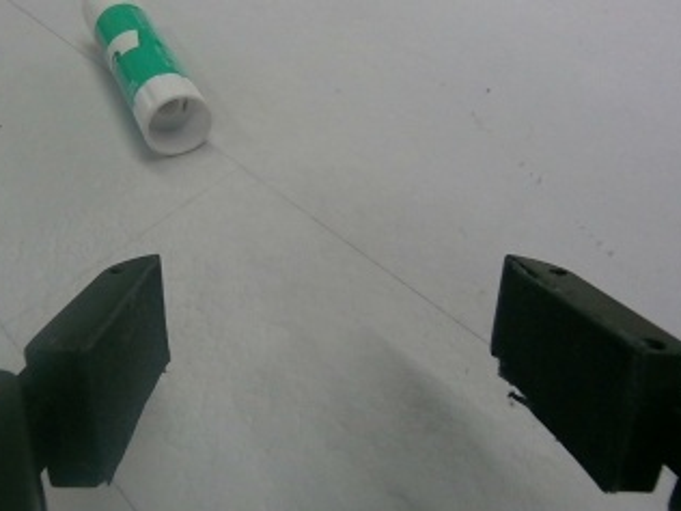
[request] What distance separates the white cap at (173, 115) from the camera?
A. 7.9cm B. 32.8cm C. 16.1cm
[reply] C
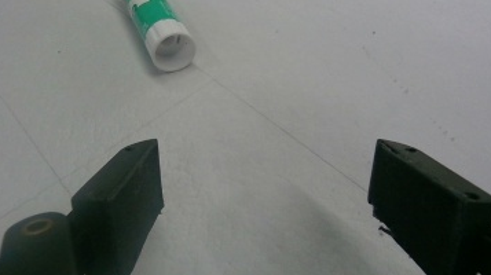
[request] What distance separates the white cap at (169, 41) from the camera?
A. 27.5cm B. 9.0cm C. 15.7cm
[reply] C
